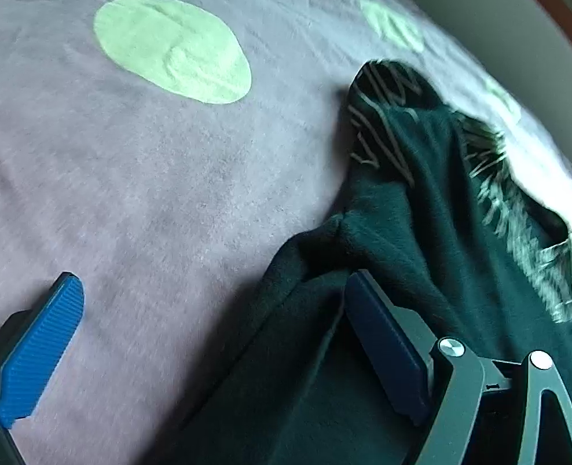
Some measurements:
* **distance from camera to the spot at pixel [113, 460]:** 8.3 centimeters.
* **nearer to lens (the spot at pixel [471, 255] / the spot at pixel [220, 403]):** The spot at pixel [220, 403].
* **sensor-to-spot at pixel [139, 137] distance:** 13.7 centimeters.
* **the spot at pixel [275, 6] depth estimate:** 26.8 centimeters.
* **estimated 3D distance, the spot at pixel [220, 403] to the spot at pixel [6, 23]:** 20.6 centimeters.
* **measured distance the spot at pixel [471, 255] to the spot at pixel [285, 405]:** 14.5 centimeters.
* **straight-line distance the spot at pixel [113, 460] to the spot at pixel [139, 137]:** 12.3 centimeters.
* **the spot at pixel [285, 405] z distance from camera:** 10.6 centimeters.
